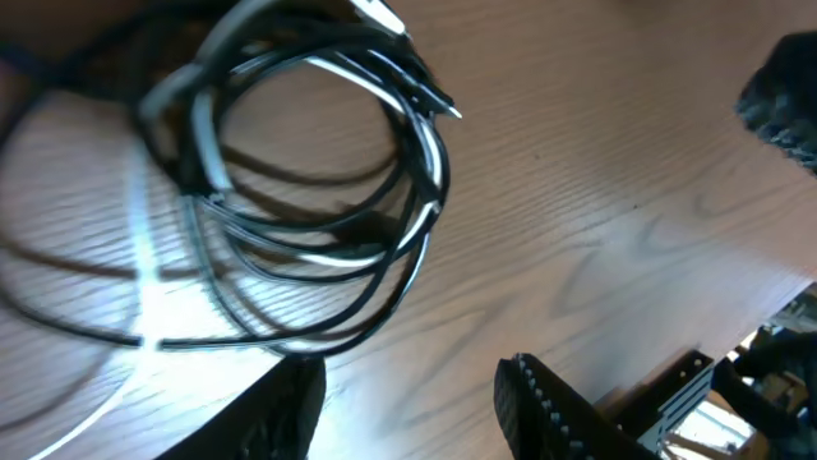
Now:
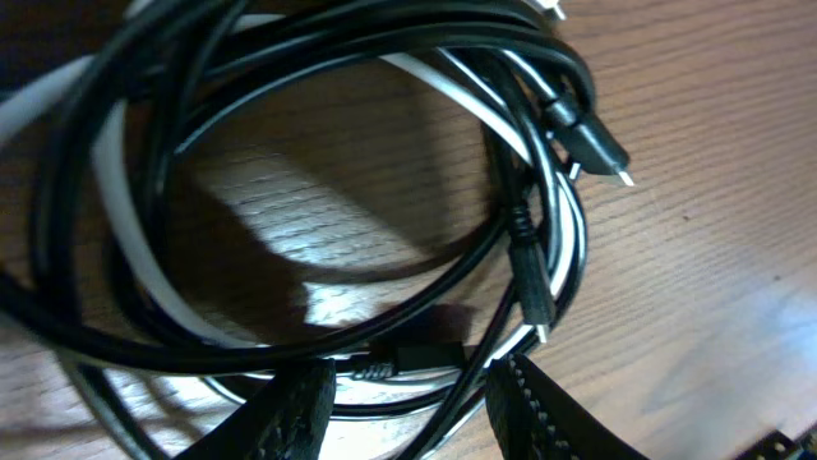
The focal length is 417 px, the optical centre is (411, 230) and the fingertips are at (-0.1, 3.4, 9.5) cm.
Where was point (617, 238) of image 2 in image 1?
[486, 172]
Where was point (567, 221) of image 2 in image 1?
[431, 141]
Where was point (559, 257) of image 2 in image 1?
[433, 163]
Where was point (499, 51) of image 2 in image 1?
[367, 51]
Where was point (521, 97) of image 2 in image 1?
[389, 76]
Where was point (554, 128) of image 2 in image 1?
[411, 91]
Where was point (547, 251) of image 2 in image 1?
[425, 160]
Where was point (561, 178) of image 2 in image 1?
[421, 118]
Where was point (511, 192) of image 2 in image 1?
[398, 131]
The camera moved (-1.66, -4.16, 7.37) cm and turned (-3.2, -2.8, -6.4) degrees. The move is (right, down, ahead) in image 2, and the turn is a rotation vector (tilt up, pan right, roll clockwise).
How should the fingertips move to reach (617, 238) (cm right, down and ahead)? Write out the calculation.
In image 1: (486, 172)
Lens distortion: small
Without the rotation = (486, 172) rotated by (3.2, 2.8, 6.4) degrees = (515, 157)
Parallax in x = 515 − 617 = -102 px
Pixels from centre = 515 − 411 = 104 px
Depth = (focal length × move right − pixels from centre × move ahead) / parallax = (417 × (-1.66) − 104 × 7.37) / (-102) = (-692.22 − 766.48) / (-102) = -1458.7 / (-102) = 14.3 cm
Right of the camera = (x − centre x) × depth / focal length = (617 − 411) × 14.3 / 417 = 7.1 cm
Down from the camera = (y − centre y) × depth / focal length = (238 − 230) × 14.3 / 417 = 0.3 cm
Offset = (right, down, depth) − fingertips = (7.1, 0.3, 14.3) − (-0.1, 3.4, 9.5) = (7.2, -3.1, 4.8) cm
Between the fingers? no
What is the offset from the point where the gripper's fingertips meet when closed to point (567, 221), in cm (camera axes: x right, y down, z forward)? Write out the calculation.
In image 1: (431, 141)
Lens distortion: small
Without the rotation = (431, 141) rotated by (3.2, 2.8, 6.4) degrees = (463, 120)
Parallax in x = 463 − 567 = -104 px
Pixels from centre = 463 − 411 = 52 px
Depth = (focal length × move right − pixels from centre × move ahead) / parallax = (417 × (-1.66) − 52 × 7.37) / (-104) = (-692.22 − 383.24) / (-104) = -1075.46 / (-104) = 10.3 cm
Right of the camera = (x − centre x) × depth / focal length = (567 − 411) × 10.3 / 417 = 3.9 cm
Down from the camera = (y − centre y) × depth / focal length = (221 − 230) × 10.3 / 417 = -0.2 cm
Offset = (right, down, depth) − fingertips = (3.9, -0.2, 10.3) − (-0.1, 3.4, 9.5) = (4.0, -3.6, 0.8) cm
Between the fingers? no
